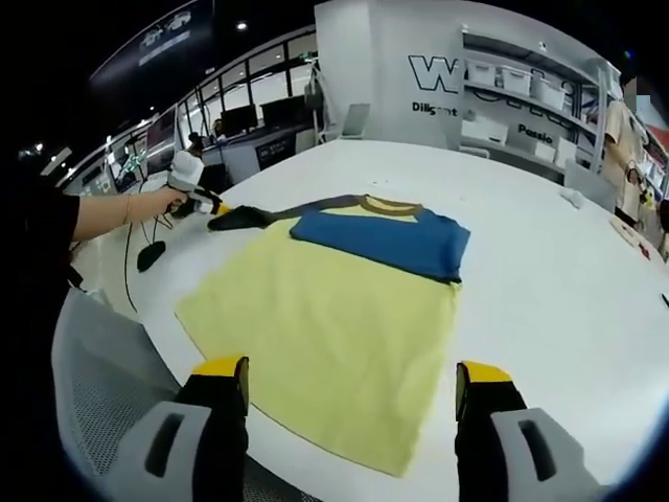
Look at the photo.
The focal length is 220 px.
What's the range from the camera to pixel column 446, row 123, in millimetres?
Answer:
1959 millimetres
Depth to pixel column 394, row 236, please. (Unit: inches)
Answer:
13.9 inches
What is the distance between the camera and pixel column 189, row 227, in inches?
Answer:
18.9 inches
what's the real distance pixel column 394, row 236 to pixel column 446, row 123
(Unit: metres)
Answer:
2.462 metres
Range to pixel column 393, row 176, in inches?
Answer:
23.1 inches
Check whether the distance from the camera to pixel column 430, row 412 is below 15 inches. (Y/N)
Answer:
Y
